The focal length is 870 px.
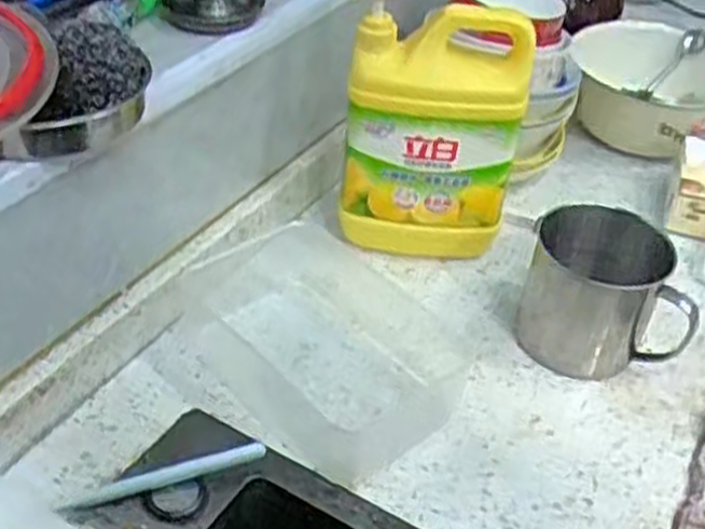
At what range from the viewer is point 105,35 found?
1.790 feet

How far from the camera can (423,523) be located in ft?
1.923

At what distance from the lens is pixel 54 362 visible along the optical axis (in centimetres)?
60.3

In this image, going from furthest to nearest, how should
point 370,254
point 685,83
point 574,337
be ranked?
point 685,83 → point 370,254 → point 574,337

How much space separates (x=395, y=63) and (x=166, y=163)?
0.198 meters

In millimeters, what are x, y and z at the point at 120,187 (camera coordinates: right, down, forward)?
(-167, -55, 617)

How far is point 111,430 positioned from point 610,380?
389 mm

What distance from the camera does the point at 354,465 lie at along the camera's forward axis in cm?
61.5

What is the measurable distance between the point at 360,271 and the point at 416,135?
13.8 cm

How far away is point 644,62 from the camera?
111.0cm

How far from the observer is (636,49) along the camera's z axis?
3.561ft

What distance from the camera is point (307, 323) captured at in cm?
73.0

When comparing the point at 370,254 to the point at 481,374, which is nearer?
the point at 481,374

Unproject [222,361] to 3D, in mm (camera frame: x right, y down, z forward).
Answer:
(-102, 76, 677)

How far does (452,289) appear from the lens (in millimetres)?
777

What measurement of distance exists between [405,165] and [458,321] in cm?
13.9

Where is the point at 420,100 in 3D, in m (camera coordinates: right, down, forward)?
(0.055, -0.132, 0.704)

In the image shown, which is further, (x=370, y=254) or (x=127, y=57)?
(x=370, y=254)

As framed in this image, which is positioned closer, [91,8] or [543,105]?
[91,8]

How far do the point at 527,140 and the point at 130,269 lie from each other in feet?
1.430

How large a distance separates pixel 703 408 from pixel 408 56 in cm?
36.3

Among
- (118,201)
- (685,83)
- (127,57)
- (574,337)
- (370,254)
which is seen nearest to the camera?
(127,57)

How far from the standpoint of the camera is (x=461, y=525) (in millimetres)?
589
